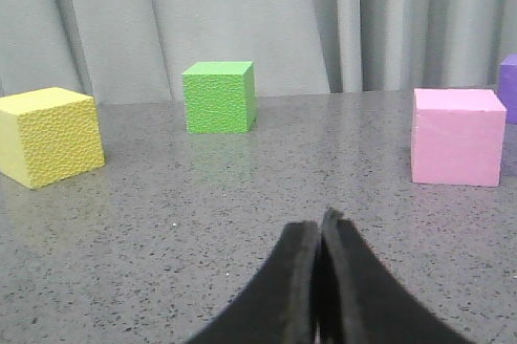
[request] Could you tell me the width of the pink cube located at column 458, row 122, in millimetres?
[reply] It measures about 63 mm.
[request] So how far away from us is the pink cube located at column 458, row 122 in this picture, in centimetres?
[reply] About 37.1 cm.
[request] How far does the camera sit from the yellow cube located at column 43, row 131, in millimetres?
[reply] 391 mm.
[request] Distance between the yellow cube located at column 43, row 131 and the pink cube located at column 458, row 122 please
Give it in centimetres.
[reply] Straight line: 30.9 cm.
